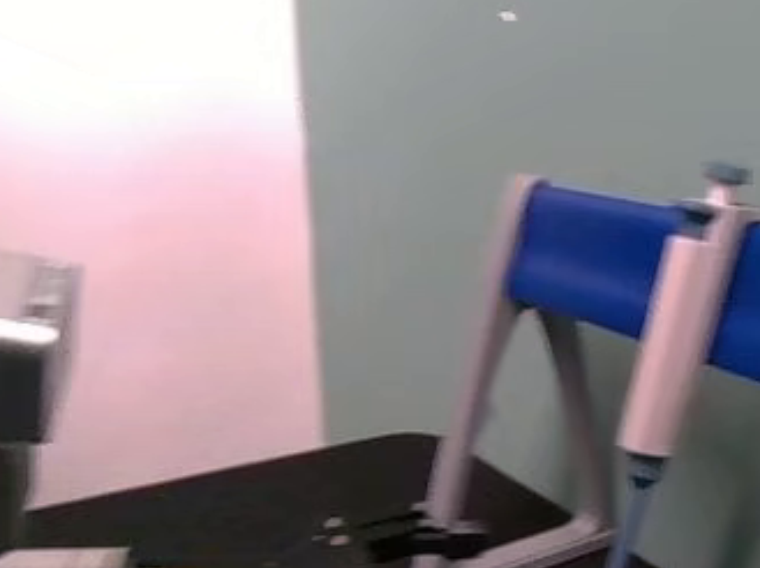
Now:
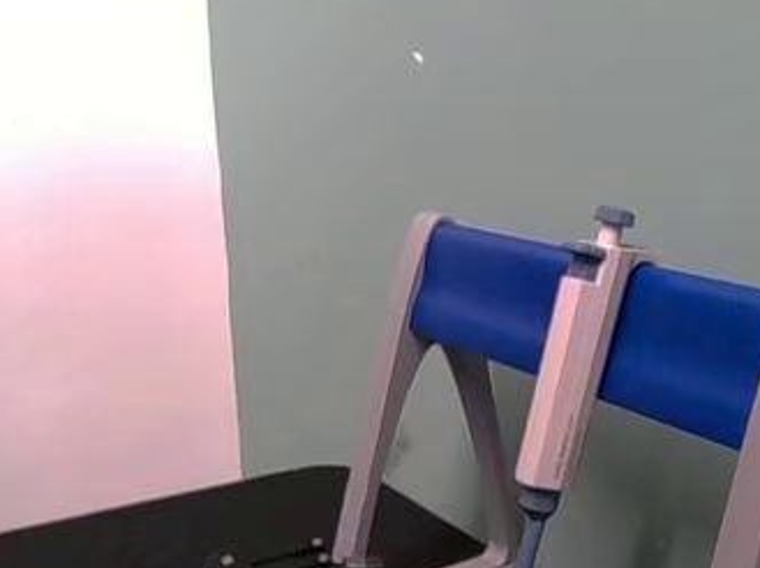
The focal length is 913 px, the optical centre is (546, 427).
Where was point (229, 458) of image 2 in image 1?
[311, 424]
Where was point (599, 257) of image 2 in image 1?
[711, 215]
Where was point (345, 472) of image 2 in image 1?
[432, 439]
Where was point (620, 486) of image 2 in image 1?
[716, 454]
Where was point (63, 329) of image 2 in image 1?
[154, 296]
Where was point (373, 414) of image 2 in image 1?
[467, 379]
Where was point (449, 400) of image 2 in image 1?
[540, 366]
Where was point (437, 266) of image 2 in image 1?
[536, 229]
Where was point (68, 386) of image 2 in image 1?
[159, 352]
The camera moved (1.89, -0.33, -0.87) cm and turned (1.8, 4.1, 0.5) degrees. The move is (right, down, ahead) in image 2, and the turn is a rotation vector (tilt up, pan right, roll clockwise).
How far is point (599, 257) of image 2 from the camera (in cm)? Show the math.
Match in image 1: (711, 215)
Lens distortion: small
Without the rotation = (711, 215) rotated by (-1.8, -4.1, -0.5) degrees = (642, 246)
Parallax in x = 642 - 599 = 43 px
Pixels from centre = 642 - 546 = 96 px
Depth = (focal length × move right - pixels from centre × move ahead) / parallax = (913 × 1.89 - 96 × (-0.87)) / 43 = (1725.57 - (-83.52)) / 43 = 1809.09 / 43 = 42.1 cm
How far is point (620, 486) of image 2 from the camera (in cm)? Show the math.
Match in image 1: (716, 454)
Lens distortion: small
Without the rotation = (716, 454) rotated by (-1.8, -4.1, -0.5) degrees = (650, 481)
Parallax in x = 650 - 620 = 30 px
Pixels from centre = 650 - 546 = 104 px
Depth = (focal length × move right - pixels from centre × move ahead) / parallax = (913 × 1.89 - 104 × (-0.87)) / 30 = (1725.57 - (-90.48)) / 30 = 1816.05 / 30 = 60.5 cm
